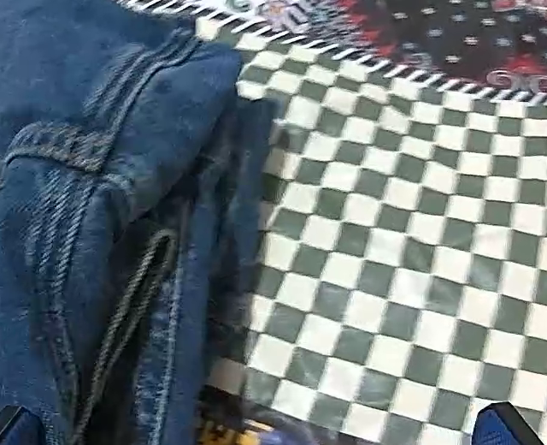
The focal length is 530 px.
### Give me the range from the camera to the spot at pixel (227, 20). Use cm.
30.2 cm

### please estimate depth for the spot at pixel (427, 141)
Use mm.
255 mm

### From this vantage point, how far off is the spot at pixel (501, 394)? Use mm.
183 mm

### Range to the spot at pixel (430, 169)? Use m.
0.246 m

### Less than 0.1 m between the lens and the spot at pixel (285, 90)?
no

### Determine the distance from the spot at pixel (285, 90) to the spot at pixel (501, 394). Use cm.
18.3 cm

